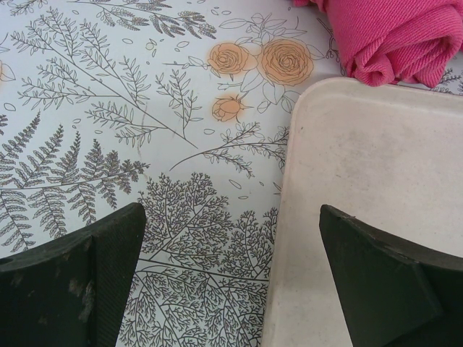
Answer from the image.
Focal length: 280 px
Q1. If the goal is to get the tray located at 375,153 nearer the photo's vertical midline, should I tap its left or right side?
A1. right

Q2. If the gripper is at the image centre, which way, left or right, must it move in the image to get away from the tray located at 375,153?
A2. left

